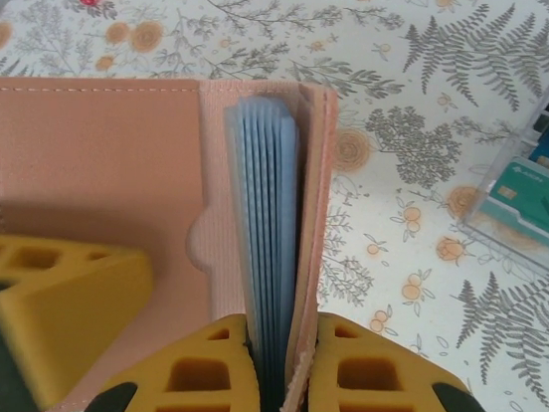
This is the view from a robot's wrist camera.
Which of pixel (453, 40) or the open card holder at (111, 177) is the shorter distance from the camera? Answer in a sentence. That's the open card holder at (111, 177).
Quick one: depth of pixel (158, 8)? Measure in centimeters. A rough figure will do. Tell me briefly. 43 centimetres or so.
Camera distance of pixel (266, 342)? Measure in centimeters. A rough figure will do. Tell me briefly. Maybe 8 centimetres.
Pixel (266, 342) from pixel (39, 244), distance? Measure in centimeters. A rough figure will do. Answer in a sentence. My estimate is 7 centimetres.
What's the z-distance of pixel (178, 75) from the camera? Measure in centimeters. A rough figure will do. Answer in a sentence. That's 40 centimetres.
